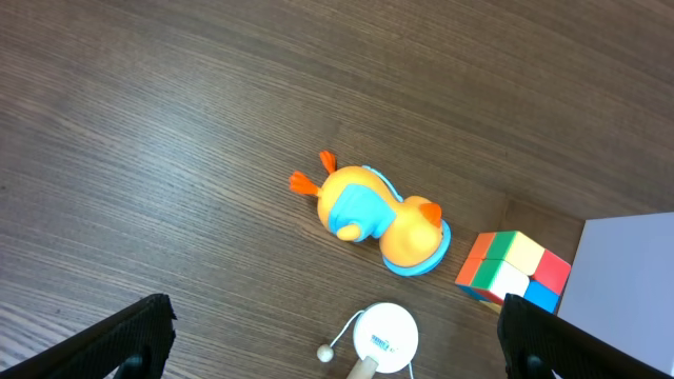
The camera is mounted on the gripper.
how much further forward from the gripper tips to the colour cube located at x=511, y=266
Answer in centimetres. 11.9 centimetres in the pointing direction.
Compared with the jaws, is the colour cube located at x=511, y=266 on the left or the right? The answer is right.
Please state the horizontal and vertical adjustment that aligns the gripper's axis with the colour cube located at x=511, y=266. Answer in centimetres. Shift 12.2 centimetres to the right and 8.0 centimetres down.
